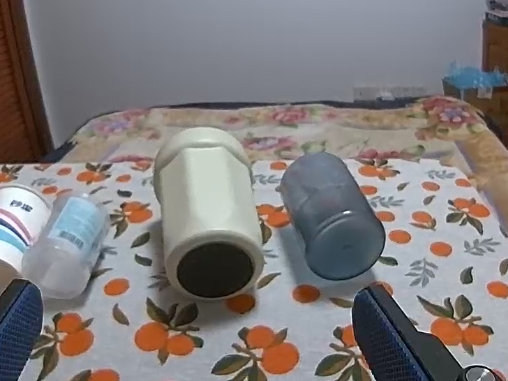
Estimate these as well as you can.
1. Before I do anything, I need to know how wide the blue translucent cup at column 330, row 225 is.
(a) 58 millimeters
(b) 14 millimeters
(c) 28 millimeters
a
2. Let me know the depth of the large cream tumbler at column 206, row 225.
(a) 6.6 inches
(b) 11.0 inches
b
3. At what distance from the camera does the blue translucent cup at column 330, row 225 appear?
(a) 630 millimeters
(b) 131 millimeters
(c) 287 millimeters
c
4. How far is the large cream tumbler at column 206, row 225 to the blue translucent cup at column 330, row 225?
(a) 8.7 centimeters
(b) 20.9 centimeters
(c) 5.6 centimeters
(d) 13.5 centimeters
a
